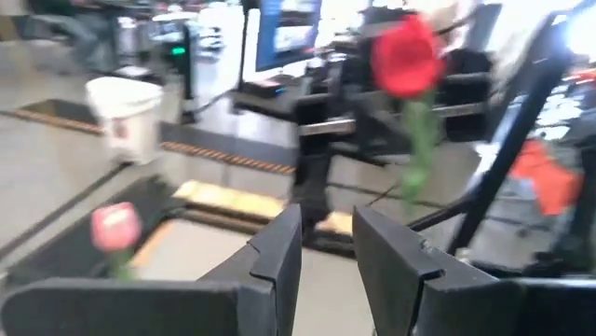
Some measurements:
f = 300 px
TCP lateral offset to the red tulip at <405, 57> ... 53mm right
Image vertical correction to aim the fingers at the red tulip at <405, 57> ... Up
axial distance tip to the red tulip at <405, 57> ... 97mm
